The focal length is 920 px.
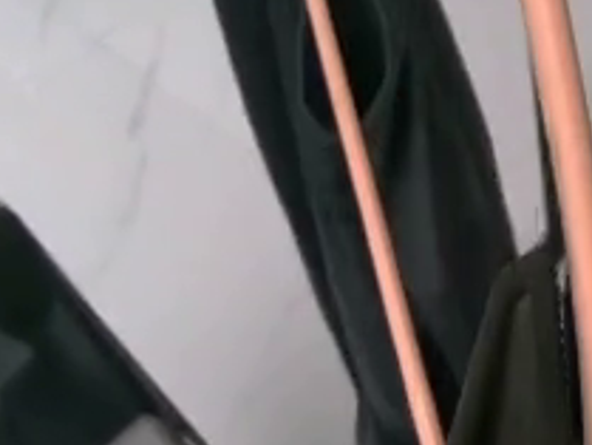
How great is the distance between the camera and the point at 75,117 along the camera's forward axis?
1719 mm

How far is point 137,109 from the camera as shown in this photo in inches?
66.42

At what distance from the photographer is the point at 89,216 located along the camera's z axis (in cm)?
158.1

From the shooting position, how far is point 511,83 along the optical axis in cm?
151.0

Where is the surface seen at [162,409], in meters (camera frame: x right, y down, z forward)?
(-0.068, 0.100, 0.504)

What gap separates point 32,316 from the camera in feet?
1.804

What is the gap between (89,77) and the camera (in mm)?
1764

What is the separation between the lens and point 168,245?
4.914 ft

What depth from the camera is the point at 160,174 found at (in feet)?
5.215

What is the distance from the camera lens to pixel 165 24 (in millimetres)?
1786
